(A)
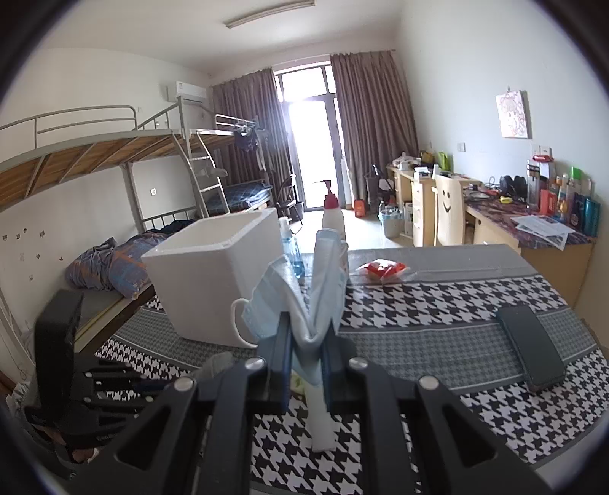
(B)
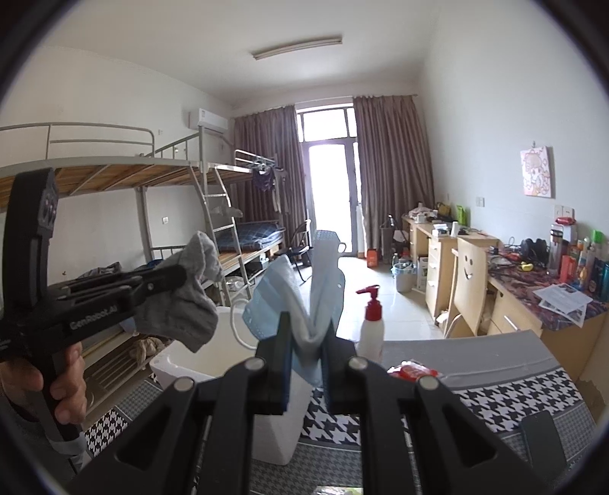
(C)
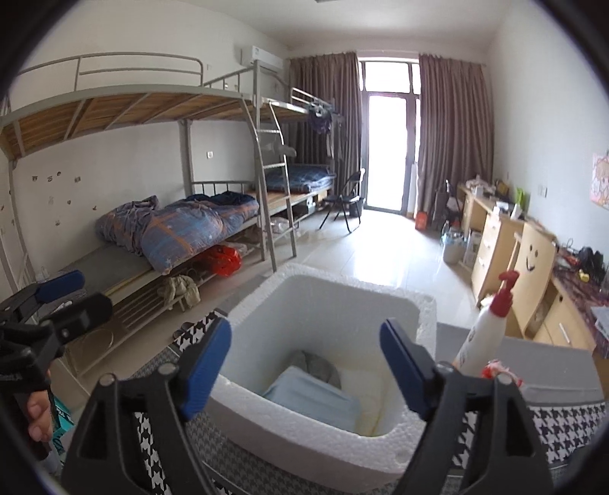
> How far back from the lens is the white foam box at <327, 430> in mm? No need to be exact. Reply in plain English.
Somewhere near 104 millimetres.
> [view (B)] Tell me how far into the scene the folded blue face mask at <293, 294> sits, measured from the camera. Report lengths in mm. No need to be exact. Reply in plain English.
It's 116 millimetres away.
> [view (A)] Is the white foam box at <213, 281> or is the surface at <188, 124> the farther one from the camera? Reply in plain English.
The surface at <188, 124>.
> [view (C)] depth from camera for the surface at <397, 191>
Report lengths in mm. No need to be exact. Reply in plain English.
About 3423 millimetres.
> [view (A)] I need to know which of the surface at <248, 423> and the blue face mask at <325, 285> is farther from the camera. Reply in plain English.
The blue face mask at <325, 285> is the farther one.
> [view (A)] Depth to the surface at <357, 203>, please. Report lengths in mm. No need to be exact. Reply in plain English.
Looks like 3363 millimetres.
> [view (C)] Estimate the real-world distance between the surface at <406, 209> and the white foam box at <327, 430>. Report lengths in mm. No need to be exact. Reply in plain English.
Straight line: 3830 millimetres.
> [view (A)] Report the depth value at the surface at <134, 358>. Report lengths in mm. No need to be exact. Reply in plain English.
Looks like 306 millimetres.
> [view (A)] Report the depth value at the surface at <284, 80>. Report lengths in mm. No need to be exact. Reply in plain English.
I'd say 3171 millimetres.
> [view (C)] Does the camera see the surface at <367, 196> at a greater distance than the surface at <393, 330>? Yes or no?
yes
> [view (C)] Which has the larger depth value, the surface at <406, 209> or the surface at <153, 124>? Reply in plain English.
I think the surface at <406, 209>.
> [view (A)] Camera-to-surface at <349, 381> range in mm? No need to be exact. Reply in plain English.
It's about 73 millimetres away.
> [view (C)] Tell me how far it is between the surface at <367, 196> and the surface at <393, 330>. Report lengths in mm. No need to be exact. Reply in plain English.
Approximately 3881 millimetres.
